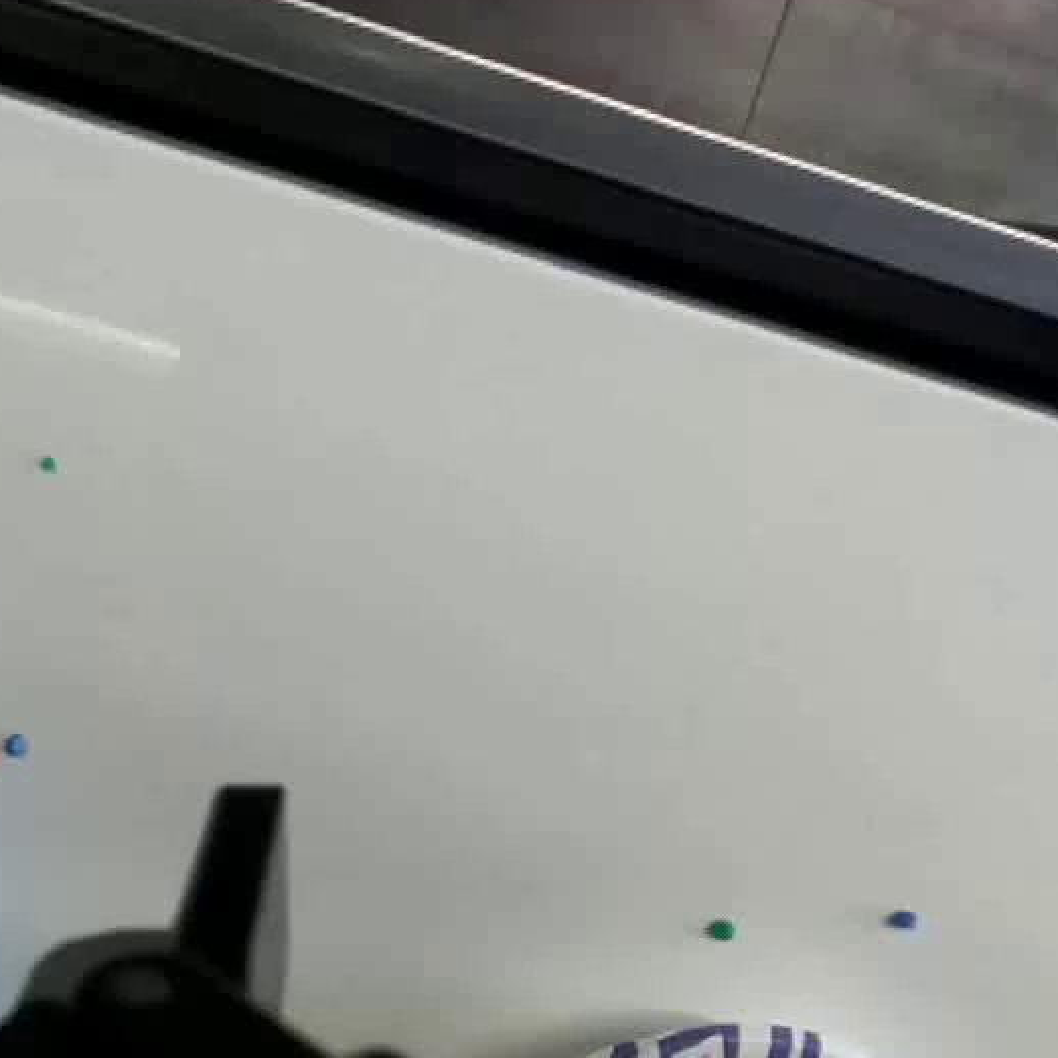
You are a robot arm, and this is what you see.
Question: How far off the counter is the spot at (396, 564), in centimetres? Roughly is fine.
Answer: 0 cm

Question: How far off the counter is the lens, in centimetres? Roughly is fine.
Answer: 38 cm

